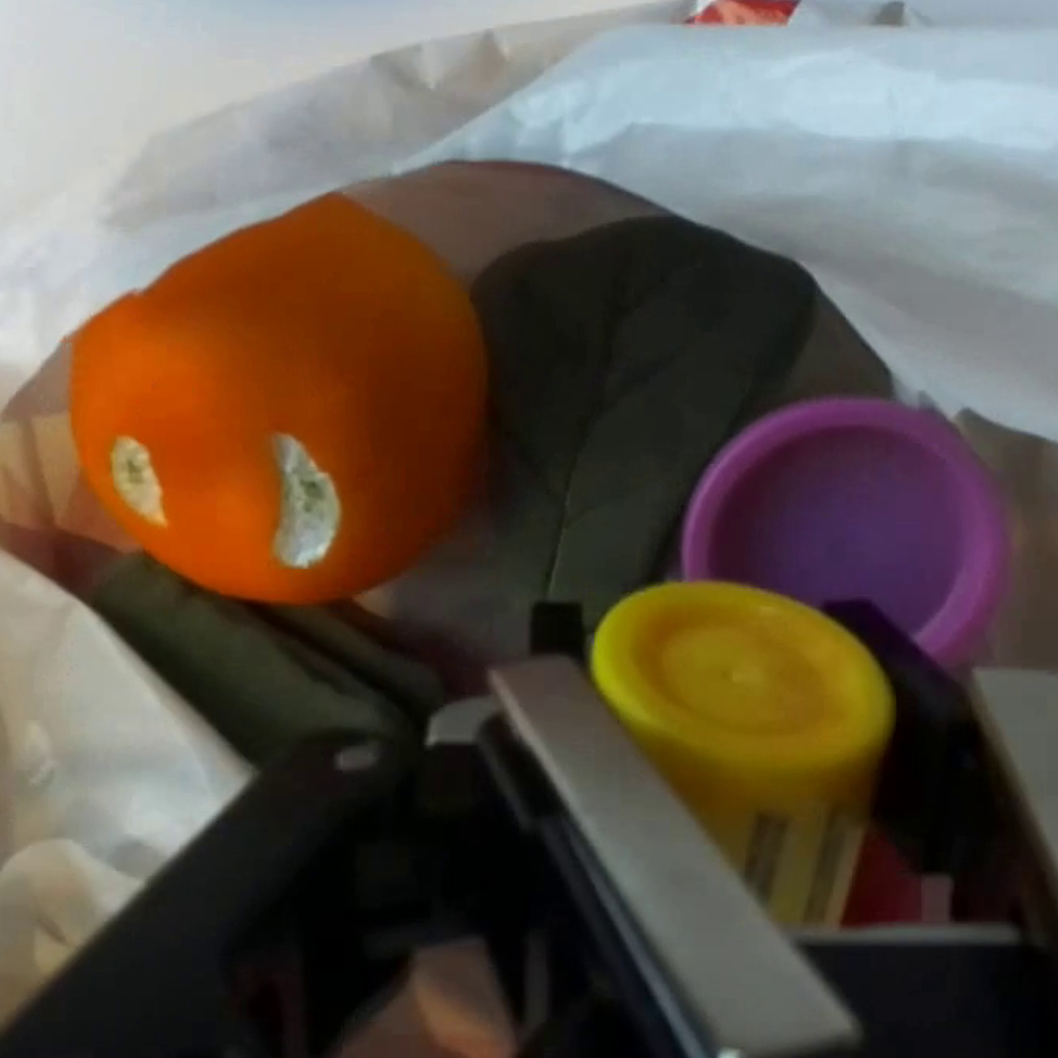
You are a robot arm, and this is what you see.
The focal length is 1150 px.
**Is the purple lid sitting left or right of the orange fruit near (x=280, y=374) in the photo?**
right

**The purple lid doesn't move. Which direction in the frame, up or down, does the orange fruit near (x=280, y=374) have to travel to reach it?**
down

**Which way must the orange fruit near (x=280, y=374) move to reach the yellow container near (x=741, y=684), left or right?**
right

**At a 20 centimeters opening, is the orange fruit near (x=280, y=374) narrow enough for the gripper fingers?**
yes

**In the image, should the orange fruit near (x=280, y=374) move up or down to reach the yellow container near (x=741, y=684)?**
down

